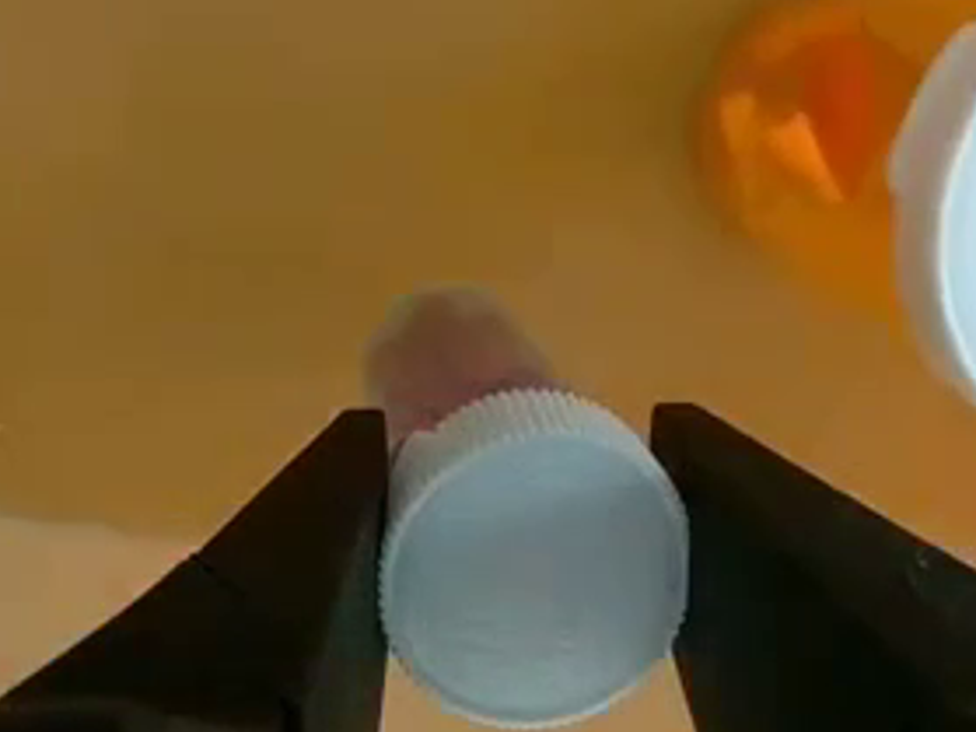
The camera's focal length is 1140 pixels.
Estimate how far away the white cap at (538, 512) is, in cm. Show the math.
Actual span ≈ 2.8 cm
Edge pixels: (521, 728), (549, 389)
Apparent span = √((549 - 521)² + (728 - 389)²) = 340 px
Distance from the camera = focal length · actual span / apparent span = 1140 · 2.8 / 340 = 9.4 cm
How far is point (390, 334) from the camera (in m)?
0.155
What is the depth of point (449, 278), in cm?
16.1
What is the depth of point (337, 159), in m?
0.155
